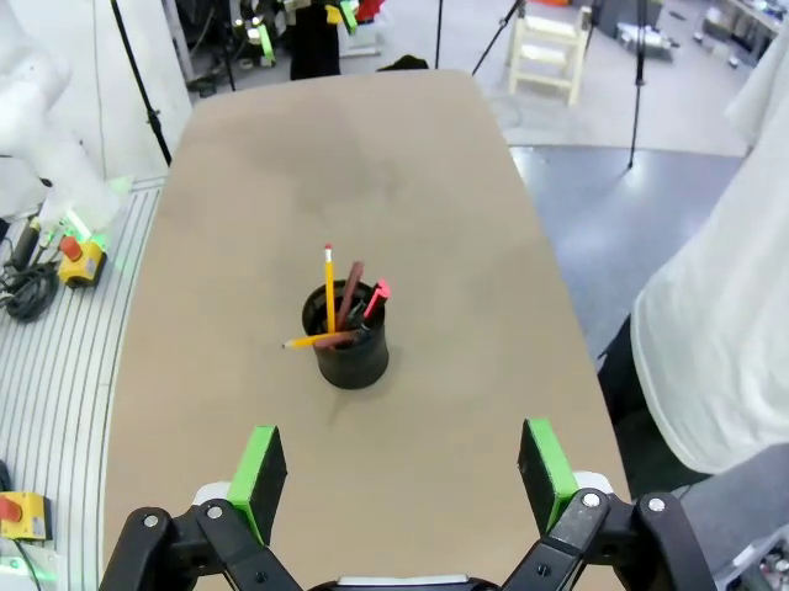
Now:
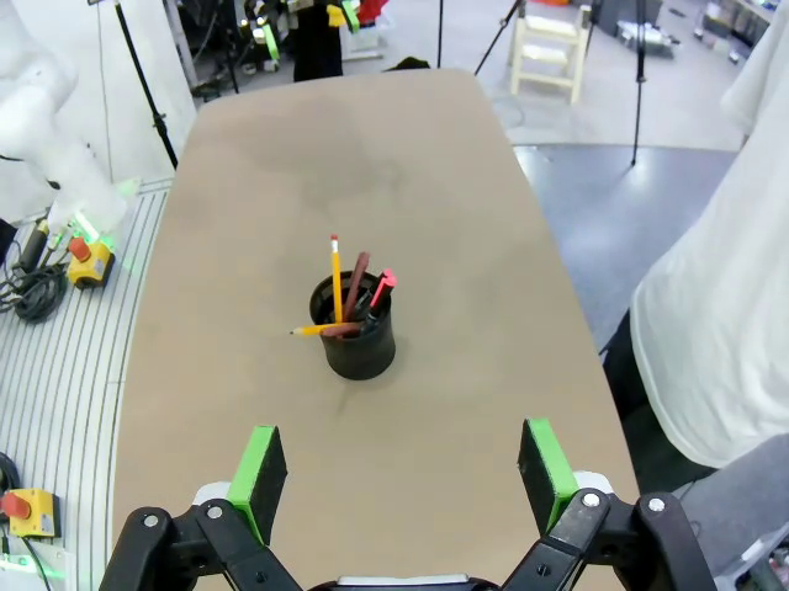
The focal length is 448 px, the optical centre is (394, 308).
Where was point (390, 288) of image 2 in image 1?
[384, 299]
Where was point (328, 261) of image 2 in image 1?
[321, 271]
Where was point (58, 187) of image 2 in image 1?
[50, 185]
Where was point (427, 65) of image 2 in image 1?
[425, 65]
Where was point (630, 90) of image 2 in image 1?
[629, 92]
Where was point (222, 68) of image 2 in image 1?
[219, 62]
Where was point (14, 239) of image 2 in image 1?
[6, 236]
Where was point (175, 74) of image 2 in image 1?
[171, 68]
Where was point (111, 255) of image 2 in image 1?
[103, 254]
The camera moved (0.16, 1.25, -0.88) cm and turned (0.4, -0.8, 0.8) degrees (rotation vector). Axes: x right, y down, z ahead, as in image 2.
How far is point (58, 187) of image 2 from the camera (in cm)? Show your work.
Same point in image 1: (50, 185)
Lens distortion: too large to triangulate
Depth ≈ 70.7 cm
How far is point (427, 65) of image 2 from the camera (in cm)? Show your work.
Same point in image 1: (425, 65)
Lens distortion: too large to triangulate
Depth ≈ 214.5 cm
